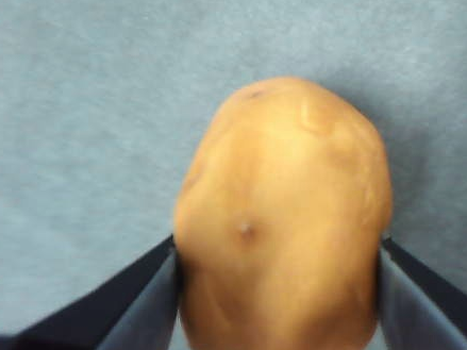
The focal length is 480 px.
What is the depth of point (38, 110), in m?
0.213
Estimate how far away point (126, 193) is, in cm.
19.4
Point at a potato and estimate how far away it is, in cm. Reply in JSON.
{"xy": [283, 206], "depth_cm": 10.7}
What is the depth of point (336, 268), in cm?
10.6
